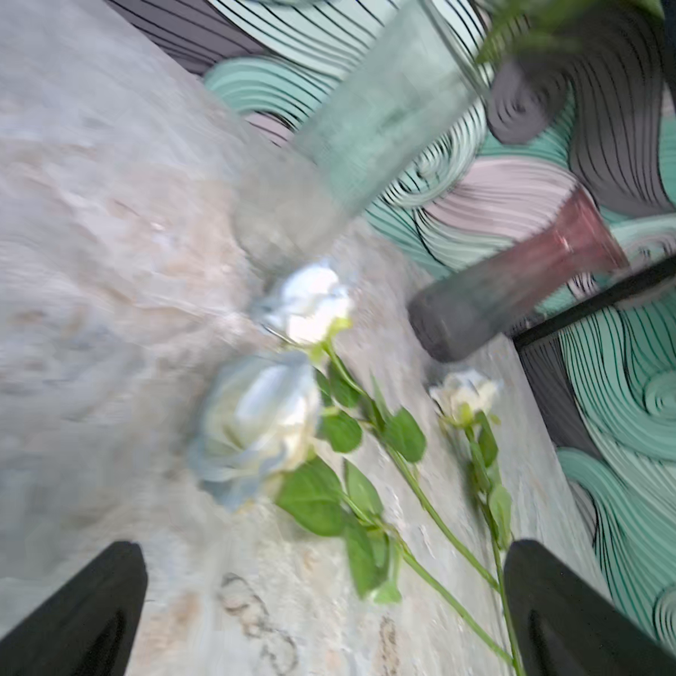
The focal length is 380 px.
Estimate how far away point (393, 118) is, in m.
0.241
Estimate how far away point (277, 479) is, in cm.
18.8
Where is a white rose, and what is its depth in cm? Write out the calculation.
Position in the image: (265, 404)
Edges: (202, 411), (310, 444)
Apparent size = √((310 - 202)² + (444 - 411)²) = 113 px
Real size ≈ 6.2 cm
Depth = focal length · real size / apparent size = 380 · 6.2 / 113 = 20.8 cm
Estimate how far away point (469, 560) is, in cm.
35.0
